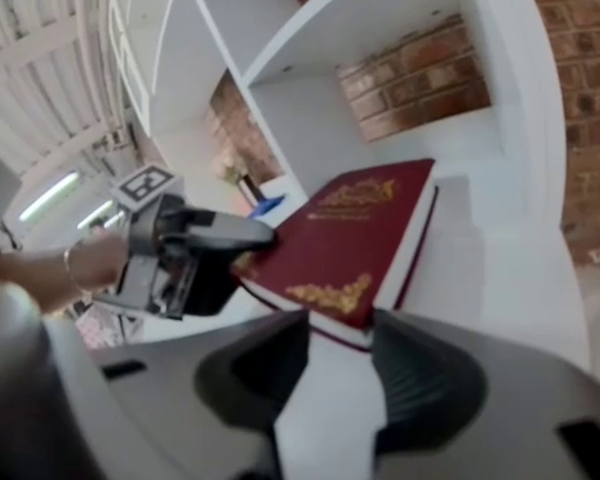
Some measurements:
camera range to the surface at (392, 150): 0.349m
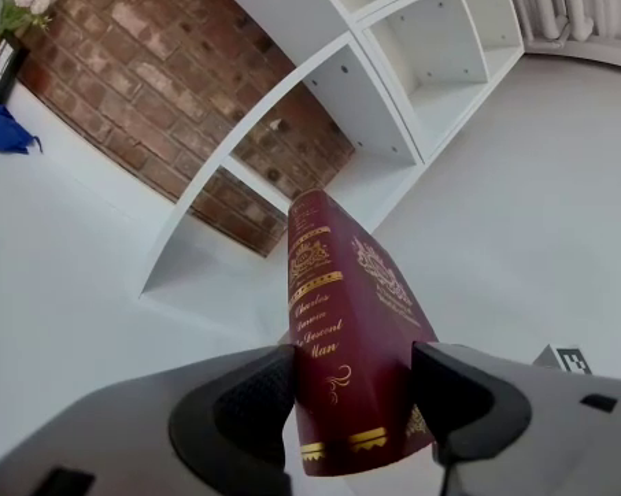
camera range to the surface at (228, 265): 0.510m
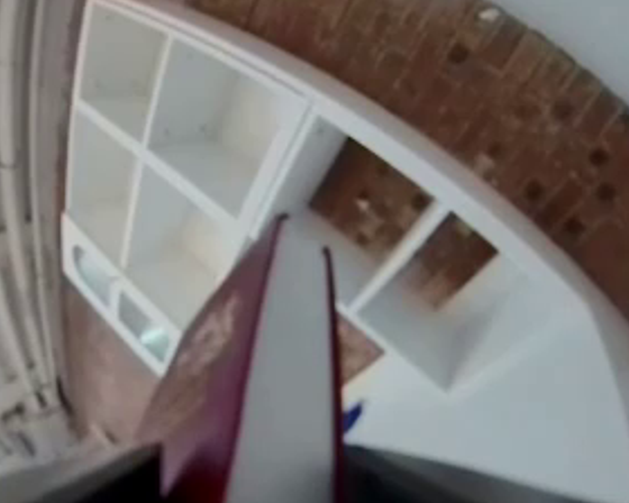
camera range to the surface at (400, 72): 0.711m
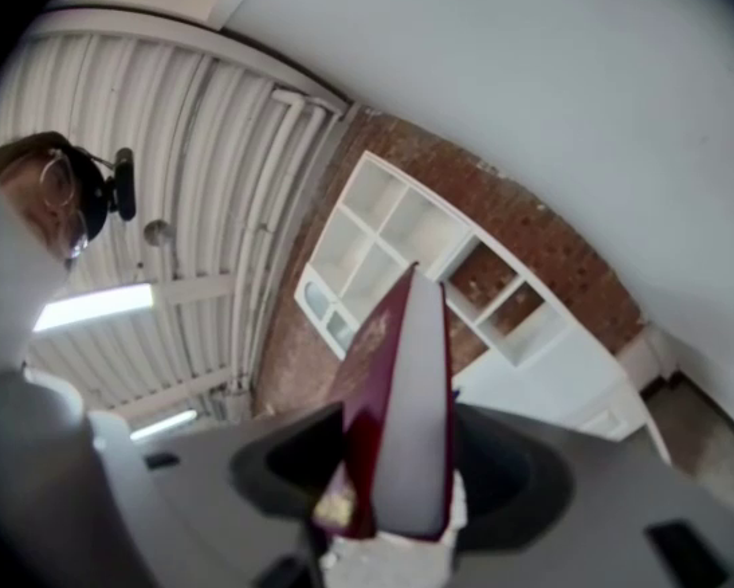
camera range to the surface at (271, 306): 2.239m
